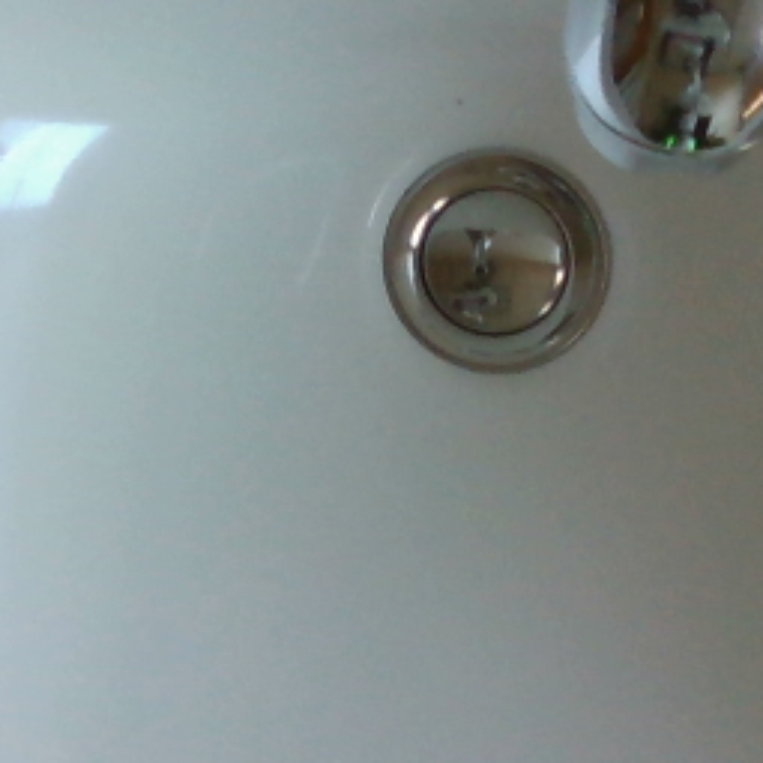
> Is the width of the drain above 2 centimeters? (yes/no)
Yes.
